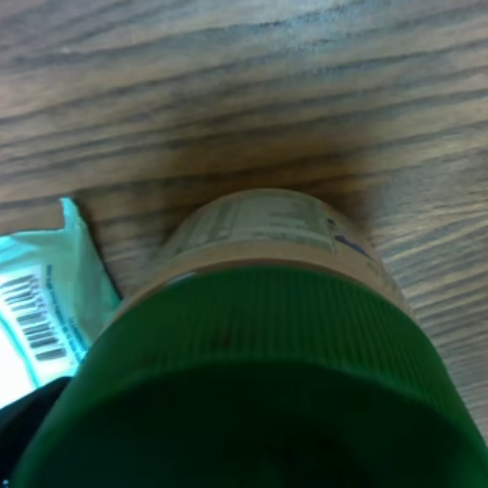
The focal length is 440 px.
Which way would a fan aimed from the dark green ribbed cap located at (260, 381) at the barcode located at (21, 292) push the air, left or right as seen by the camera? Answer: left
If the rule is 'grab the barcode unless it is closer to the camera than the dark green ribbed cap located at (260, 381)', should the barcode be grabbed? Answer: yes
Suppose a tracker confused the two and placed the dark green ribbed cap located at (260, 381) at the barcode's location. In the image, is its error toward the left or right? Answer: left
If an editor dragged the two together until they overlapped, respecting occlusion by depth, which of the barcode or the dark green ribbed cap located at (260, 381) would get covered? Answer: the barcode
